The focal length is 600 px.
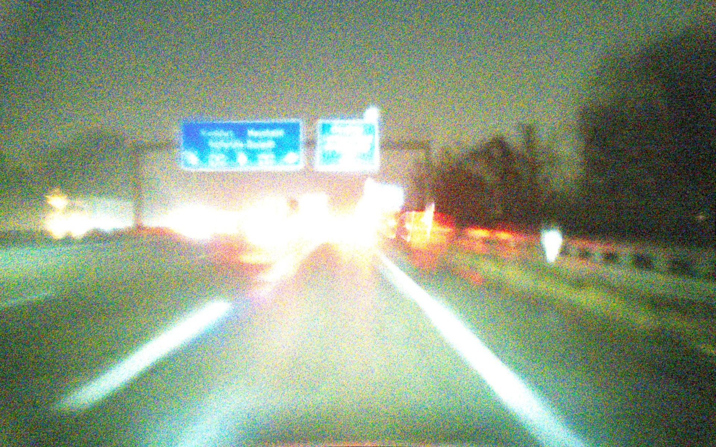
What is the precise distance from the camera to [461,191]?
139ft

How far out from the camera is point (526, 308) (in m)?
11.1

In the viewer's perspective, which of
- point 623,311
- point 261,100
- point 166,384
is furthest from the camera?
point 261,100

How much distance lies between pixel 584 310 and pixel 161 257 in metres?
38.9

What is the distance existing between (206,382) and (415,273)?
1168cm

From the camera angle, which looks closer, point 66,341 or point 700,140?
point 66,341

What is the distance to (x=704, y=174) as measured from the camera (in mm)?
15642

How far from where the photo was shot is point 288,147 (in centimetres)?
4593

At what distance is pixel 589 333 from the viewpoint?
8.35 metres

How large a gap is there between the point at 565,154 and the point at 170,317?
64.1 ft

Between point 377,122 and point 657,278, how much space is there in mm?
37335

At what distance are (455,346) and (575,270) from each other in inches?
322

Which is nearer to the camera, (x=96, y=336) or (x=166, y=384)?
(x=166, y=384)

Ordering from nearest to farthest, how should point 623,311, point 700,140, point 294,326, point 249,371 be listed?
point 249,371 < point 294,326 < point 623,311 < point 700,140

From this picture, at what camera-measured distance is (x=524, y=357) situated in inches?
276

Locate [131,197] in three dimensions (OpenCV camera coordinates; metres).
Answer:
(-17.69, -1.62, 45.75)

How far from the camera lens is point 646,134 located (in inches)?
653

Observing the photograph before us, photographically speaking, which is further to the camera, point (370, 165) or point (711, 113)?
point (370, 165)

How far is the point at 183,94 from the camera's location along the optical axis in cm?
4514

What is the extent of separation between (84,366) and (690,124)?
59.2 feet

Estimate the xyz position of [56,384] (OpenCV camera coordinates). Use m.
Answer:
(-2.87, 1.47, 5.62)

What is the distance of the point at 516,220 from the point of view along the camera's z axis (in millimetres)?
28679

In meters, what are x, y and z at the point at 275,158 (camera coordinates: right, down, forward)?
(-6.74, -4.44, 45.92)
